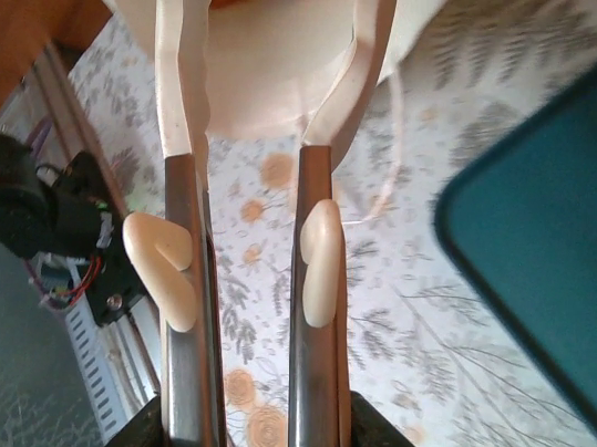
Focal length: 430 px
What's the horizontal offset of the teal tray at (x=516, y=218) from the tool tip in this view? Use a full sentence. The lateral offset of the teal tray from the gripper fingertips is 0.154 m right.
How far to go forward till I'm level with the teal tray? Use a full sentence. In the pointing direction, the distance still to close between the jaws and the teal tray is 0.164 m.
